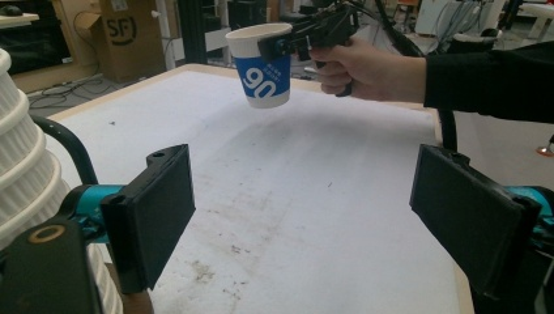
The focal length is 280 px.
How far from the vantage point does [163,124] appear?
40.6 centimetres

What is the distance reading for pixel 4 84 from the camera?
3.63 inches

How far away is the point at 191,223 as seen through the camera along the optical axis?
0.25 meters

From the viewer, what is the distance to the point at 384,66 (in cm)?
35.1

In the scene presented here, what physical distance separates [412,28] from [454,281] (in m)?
5.58

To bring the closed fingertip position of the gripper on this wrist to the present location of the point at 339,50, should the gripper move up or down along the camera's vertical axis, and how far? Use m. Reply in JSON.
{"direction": "up", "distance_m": 0.134}

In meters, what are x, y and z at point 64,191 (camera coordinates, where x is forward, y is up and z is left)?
(0.119, -0.015, 0.090)

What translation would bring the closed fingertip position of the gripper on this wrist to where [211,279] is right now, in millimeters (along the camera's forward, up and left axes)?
(90, -81, 57)

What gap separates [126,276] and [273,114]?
39.0cm

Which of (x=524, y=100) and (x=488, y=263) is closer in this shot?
(x=488, y=263)

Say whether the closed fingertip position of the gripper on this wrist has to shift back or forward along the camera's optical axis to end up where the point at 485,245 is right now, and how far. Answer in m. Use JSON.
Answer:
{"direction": "back", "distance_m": 0.050}

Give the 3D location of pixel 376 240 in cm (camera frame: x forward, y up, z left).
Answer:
(23.9, -7.0, -8.4)

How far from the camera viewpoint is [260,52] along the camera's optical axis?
1.052ft

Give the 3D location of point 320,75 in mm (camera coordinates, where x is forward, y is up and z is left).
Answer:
(382, 110, -58)

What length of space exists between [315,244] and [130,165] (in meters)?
0.22

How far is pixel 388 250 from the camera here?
23.0 cm

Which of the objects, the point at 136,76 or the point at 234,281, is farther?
the point at 136,76

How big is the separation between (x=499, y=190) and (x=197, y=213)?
23.4 cm

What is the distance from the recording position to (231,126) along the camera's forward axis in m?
0.41

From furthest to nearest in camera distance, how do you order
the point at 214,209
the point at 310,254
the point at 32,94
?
the point at 32,94
the point at 214,209
the point at 310,254

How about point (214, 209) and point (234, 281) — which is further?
point (214, 209)

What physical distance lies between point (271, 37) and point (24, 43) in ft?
8.93

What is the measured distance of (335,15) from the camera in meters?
0.32

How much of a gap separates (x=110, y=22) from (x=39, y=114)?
842mm

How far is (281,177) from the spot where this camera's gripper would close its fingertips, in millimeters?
196

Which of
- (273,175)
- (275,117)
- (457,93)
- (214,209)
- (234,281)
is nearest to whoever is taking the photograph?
(234,281)

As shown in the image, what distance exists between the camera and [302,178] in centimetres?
30.9
